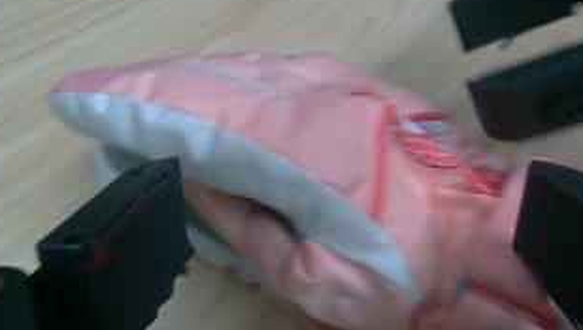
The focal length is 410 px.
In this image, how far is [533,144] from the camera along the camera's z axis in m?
0.227

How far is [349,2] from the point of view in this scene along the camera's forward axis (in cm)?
28.0

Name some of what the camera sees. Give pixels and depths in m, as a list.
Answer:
- pale wooden tabletop (10,65): 0.233 m

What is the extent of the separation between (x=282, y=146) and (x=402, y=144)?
30mm

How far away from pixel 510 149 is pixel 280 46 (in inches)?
5.82

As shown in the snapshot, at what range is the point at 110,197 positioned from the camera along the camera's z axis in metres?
0.076

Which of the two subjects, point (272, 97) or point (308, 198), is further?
point (272, 97)

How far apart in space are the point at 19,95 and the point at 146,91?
0.131 meters

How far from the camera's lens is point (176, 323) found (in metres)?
0.170

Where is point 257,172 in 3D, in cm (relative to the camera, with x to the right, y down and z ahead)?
(-0.8, 0.2, 10.5)

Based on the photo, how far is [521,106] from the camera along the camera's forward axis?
0.115 meters

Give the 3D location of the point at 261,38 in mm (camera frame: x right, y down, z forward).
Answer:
(-18, -78, 256)

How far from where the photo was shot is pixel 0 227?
18.6 cm

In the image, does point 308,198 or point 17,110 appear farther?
point 17,110

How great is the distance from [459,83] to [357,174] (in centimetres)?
18.4

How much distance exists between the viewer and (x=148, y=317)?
7.8cm

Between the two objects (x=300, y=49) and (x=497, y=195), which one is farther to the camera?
(x=300, y=49)

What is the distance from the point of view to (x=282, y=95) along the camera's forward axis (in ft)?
0.397
